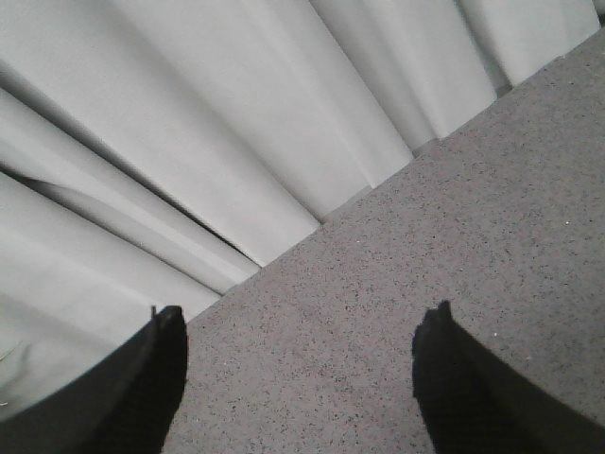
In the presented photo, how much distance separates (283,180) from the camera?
24.16 inches

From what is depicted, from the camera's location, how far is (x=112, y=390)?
75mm

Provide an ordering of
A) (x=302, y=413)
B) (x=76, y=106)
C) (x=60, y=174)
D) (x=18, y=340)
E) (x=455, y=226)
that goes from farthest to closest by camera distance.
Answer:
(x=18, y=340) > (x=455, y=226) > (x=302, y=413) > (x=60, y=174) > (x=76, y=106)

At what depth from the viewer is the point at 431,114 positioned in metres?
0.596

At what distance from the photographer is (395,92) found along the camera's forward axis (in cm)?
57.1

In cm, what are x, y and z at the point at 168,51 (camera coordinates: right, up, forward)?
(-13.5, 15.7, 46.9)

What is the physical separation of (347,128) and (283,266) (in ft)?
0.727

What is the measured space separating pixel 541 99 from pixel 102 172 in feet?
1.723

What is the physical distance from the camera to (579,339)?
16.66 inches

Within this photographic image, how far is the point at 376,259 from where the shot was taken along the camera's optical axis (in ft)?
1.899

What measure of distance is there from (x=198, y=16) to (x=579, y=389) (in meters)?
0.484

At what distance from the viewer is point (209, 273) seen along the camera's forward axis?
0.647 m

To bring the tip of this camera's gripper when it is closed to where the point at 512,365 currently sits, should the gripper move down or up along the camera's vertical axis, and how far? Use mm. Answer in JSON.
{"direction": "down", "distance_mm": 113}

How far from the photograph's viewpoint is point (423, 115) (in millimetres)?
605

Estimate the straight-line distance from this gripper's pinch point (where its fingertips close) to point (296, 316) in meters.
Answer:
0.488

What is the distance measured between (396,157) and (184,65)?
29.0cm

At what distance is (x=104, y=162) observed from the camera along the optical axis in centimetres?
48.4

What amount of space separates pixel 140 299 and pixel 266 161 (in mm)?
247

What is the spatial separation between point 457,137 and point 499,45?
0.394ft

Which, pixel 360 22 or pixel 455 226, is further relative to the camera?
pixel 455 226

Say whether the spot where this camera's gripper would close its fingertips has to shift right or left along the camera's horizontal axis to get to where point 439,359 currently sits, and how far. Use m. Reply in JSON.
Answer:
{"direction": "right", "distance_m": 0.029}

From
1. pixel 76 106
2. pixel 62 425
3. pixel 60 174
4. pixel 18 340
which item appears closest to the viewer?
pixel 62 425

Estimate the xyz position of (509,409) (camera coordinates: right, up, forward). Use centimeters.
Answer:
(3.2, -3.1, 7.3)

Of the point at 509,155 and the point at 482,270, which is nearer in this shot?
the point at 482,270

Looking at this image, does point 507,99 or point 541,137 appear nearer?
point 541,137

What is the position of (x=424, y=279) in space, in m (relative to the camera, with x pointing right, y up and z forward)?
(0.139, -0.081, 0.532)

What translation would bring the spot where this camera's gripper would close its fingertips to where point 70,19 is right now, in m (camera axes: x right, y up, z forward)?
(-0.196, 0.193, 0.281)
